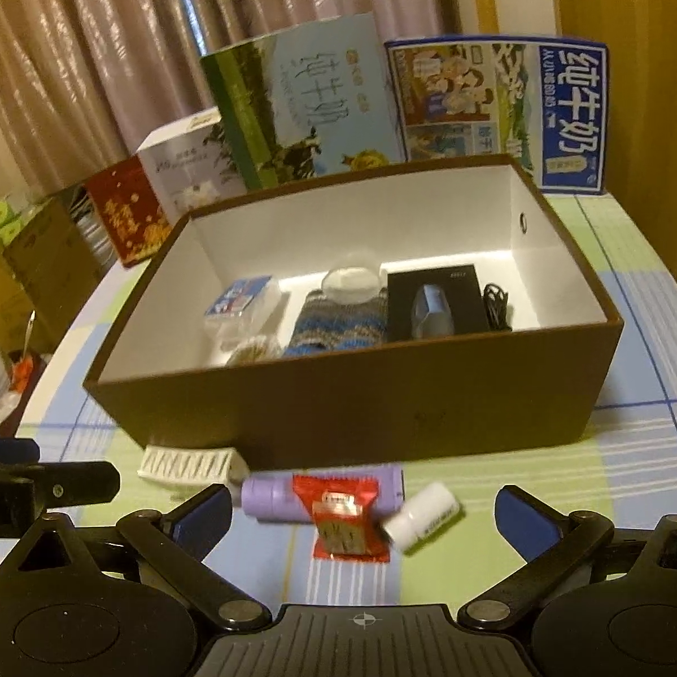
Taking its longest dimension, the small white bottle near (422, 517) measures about 0.048 metres.
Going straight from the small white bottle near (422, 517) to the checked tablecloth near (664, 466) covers 0.186 metres.
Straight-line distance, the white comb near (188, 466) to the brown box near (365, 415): 0.136 metres.
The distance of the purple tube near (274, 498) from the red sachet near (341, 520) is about 0.063 metres.
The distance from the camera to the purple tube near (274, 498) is 0.272 metres.
